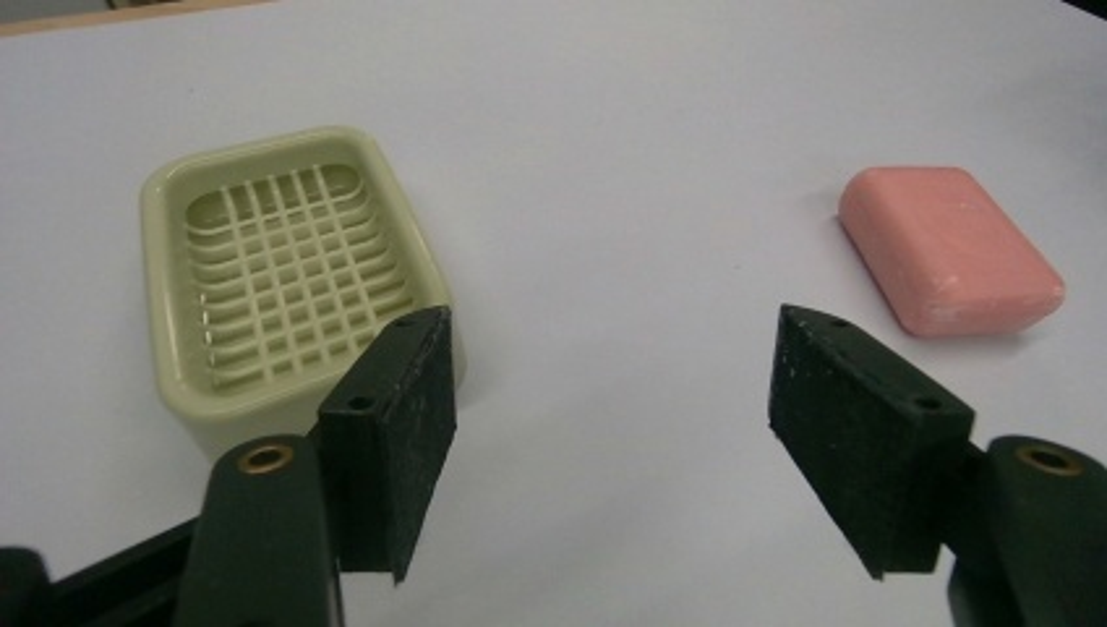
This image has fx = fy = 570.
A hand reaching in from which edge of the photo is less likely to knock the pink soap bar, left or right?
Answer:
left
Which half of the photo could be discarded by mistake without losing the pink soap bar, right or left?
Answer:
left
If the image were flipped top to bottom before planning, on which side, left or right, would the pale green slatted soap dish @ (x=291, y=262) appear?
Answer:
left
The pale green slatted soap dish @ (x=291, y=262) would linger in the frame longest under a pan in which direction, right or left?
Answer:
left
